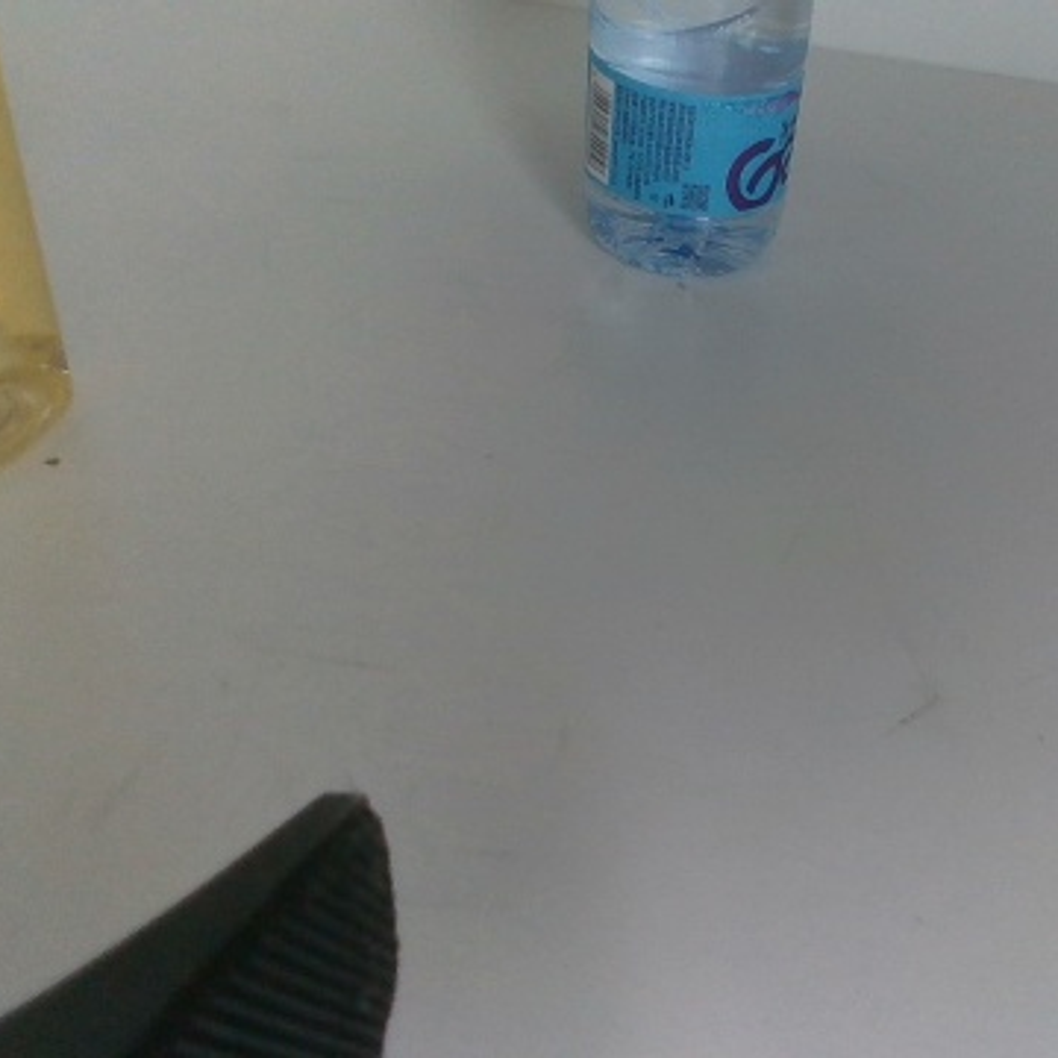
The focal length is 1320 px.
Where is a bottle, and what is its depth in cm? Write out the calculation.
Location: (695, 60)
Endpoints: (589, 138), (794, 138)
Size in pixels = 794 − 589 = 205 px
Actual size ≈ 6.2 cm
Depth = focal length × actual size ÷ size in pixels = 1320 × 6.2 ÷ 205 = 39.9 cm
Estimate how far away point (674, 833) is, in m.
0.262
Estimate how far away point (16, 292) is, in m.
0.313
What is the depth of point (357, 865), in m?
0.108
